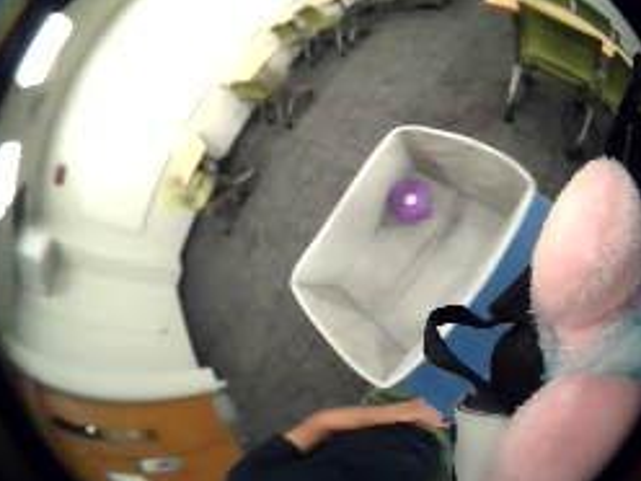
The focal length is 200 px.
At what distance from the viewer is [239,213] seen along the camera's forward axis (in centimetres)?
199.4

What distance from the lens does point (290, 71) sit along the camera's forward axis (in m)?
2.040

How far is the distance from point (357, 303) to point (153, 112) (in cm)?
248.8

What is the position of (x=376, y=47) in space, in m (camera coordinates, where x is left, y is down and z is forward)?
(-0.638, -2.006, 1.476)

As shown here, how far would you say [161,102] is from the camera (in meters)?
1.364

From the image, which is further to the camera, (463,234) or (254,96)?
(254,96)

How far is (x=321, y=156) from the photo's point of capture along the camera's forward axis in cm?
155.6

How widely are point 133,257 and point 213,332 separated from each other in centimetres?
155.1

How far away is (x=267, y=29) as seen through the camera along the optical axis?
1495 millimetres

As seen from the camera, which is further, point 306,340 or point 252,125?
point 252,125

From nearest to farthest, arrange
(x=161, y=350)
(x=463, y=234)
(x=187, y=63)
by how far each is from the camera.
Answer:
(x=463, y=234), (x=187, y=63), (x=161, y=350)

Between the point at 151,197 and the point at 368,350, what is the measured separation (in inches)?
106.43

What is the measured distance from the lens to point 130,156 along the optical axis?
145.6 centimetres

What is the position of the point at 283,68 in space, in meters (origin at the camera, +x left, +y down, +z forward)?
(0.457, -2.172, 1.934)

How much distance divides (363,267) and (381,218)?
10.6cm

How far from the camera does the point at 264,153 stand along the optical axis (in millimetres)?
1978

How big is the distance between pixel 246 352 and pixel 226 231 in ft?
4.035

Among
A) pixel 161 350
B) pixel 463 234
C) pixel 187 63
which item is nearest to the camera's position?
pixel 463 234

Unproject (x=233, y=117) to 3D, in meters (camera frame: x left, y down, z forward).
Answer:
(1.038, -1.455, 1.978)

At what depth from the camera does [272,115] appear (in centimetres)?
196.6

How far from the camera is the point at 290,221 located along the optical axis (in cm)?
160.1

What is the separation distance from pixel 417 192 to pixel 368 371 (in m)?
0.298
